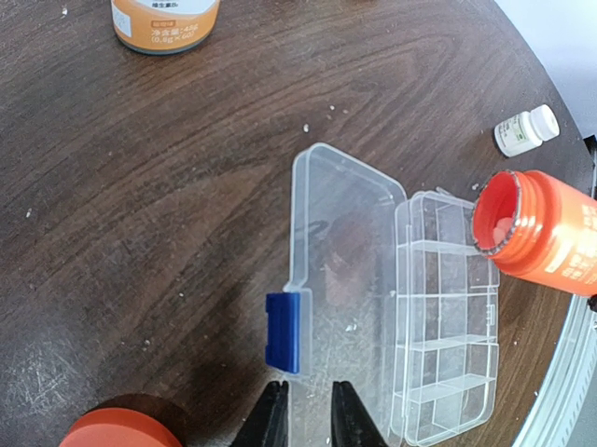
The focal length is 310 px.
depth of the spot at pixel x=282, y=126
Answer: 0.141 m
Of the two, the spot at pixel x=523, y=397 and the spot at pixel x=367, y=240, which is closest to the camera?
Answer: the spot at pixel x=367, y=240
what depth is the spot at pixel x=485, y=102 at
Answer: 0.223 m
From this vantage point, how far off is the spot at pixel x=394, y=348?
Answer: 0.138 m
